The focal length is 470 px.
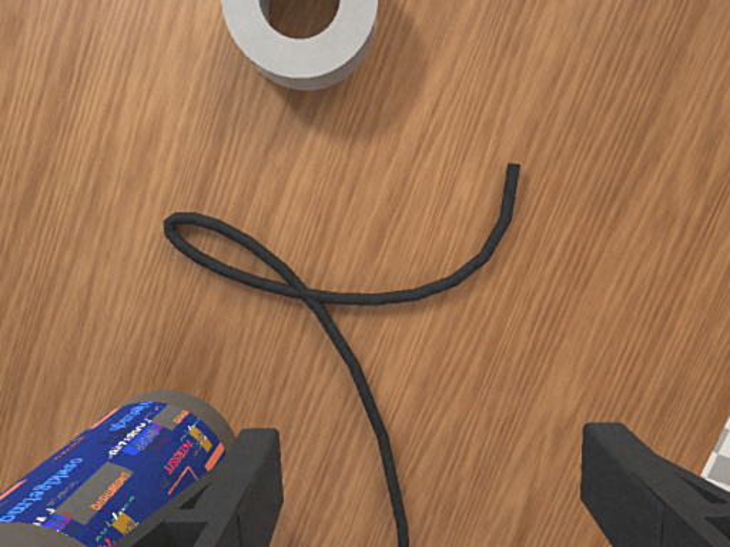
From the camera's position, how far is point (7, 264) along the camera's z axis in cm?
21.8

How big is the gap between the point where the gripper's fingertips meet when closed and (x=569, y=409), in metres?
0.136

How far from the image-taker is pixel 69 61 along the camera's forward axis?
8.13 inches

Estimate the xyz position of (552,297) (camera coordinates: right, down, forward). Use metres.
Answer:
(0.086, 0.011, 0.216)

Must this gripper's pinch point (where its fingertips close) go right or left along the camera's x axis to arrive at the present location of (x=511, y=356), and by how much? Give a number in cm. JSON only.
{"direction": "right", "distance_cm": 5.2}

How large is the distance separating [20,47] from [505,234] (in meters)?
0.228

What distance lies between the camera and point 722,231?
0.694ft

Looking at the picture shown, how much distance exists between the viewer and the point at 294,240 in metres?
0.215

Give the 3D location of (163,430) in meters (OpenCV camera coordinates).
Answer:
(-0.081, 0.063, 0.189)

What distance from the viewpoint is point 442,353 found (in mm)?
220

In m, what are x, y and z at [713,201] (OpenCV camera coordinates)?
(0.155, -0.032, 0.210)

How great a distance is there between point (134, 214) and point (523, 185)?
176mm

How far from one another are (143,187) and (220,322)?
7.0 centimetres

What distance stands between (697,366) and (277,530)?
0.705 ft

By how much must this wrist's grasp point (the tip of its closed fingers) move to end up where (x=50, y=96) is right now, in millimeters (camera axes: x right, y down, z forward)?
(-154, -124, 94)

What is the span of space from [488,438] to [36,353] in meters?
0.218

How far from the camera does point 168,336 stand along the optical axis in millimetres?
221

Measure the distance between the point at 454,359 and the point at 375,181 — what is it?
9.0 cm

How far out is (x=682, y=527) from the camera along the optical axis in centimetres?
7.6

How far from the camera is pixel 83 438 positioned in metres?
0.179

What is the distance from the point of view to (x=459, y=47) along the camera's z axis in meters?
0.203
